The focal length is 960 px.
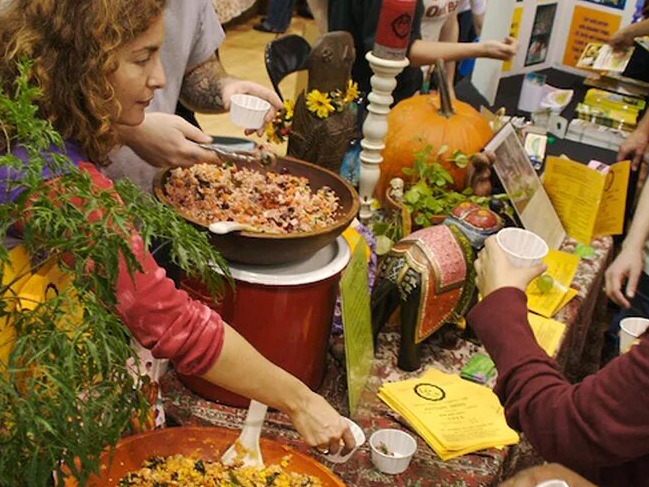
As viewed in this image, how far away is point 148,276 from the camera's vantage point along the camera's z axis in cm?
134

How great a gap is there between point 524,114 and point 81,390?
13.3 feet

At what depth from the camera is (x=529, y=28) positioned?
5.24 meters

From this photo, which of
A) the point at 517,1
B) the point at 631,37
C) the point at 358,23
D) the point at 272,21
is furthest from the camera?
the point at 272,21

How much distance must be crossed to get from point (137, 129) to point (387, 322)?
68 cm

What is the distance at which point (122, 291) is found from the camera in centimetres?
134

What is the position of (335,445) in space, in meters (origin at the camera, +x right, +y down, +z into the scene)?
(0.02, 0.32, 1.55)

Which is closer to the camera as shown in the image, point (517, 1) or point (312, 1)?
point (312, 1)

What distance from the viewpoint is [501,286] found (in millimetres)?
1557

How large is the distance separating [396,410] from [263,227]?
0.43 meters

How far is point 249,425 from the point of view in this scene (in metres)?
1.50

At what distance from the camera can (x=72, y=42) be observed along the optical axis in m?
1.49

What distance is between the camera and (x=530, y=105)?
15.6 feet

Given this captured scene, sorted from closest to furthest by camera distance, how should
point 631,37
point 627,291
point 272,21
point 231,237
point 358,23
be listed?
point 231,237, point 627,291, point 358,23, point 631,37, point 272,21

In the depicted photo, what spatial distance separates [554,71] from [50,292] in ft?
15.3

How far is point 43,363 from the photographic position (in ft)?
3.11

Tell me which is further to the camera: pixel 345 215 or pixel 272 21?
pixel 272 21

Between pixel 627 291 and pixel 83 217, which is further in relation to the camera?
pixel 627 291

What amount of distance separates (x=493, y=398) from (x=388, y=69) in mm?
789

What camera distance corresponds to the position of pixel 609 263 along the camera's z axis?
9.94 feet

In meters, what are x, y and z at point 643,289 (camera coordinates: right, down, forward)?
(0.80, 0.11, 2.44)

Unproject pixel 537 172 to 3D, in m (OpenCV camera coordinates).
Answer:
(0.64, -0.21, 2.91)

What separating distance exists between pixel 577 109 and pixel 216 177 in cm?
214
